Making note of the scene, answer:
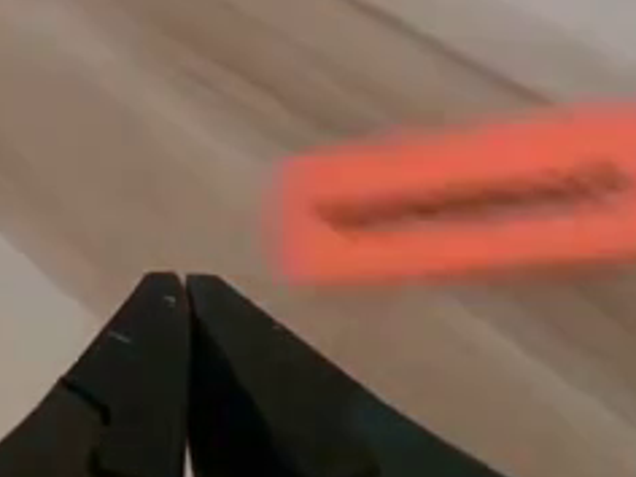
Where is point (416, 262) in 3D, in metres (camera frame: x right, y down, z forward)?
(0.015, 0.004, 0.151)

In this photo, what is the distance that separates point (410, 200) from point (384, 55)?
25 millimetres

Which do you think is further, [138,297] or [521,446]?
[521,446]

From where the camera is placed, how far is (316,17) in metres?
0.15

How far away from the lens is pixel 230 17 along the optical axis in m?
0.16

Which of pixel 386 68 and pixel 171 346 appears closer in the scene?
pixel 171 346

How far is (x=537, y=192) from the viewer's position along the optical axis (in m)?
0.14

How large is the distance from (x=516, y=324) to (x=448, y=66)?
4.2 cm

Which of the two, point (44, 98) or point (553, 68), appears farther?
point (44, 98)

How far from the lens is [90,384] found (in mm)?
74

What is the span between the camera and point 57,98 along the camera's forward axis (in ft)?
0.56

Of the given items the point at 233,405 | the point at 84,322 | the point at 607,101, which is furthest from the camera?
the point at 84,322

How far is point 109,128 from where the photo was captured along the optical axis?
0.17 metres

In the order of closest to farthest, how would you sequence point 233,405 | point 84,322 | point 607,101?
point 233,405, point 607,101, point 84,322

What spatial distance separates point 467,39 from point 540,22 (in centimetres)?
1.1

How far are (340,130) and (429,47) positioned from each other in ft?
0.07

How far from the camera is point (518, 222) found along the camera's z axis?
0.15m

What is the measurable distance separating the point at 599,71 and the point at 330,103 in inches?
1.61

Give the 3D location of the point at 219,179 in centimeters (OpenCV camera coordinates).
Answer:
(-1.8, -1.1, 16.0)

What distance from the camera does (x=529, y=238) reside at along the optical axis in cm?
14.5

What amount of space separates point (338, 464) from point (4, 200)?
0.13 meters

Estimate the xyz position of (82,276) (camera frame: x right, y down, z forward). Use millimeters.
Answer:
(-46, 8, 169)

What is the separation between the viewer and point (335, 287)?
6.10 inches
